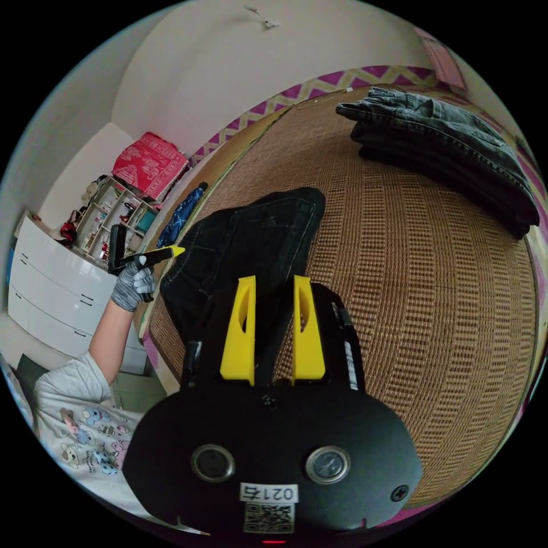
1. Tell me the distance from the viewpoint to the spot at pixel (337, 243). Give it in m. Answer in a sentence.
The z-distance from the camera to the spot at pixel (337, 243) is 0.272 m.
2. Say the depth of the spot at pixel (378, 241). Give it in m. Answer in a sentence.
In this image, the depth of the spot at pixel (378, 241) is roughly 0.231 m.
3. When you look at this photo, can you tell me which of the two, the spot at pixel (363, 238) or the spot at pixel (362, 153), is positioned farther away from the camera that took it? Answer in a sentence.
Given the spot at pixel (363, 238) and the spot at pixel (362, 153), the farther one from the lens is the spot at pixel (362, 153).
